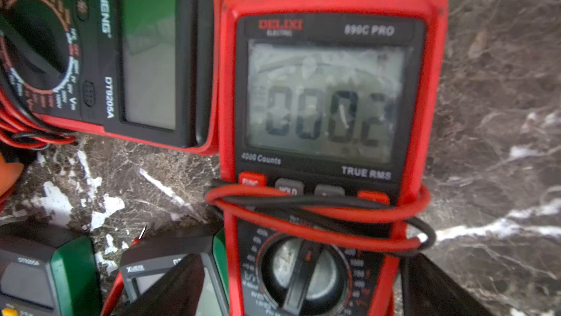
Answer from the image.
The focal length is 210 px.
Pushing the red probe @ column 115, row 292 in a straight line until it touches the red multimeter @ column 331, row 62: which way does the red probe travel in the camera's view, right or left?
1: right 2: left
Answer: 1
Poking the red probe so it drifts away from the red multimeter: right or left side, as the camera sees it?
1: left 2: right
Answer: 2
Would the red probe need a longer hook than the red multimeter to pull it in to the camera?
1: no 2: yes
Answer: 2
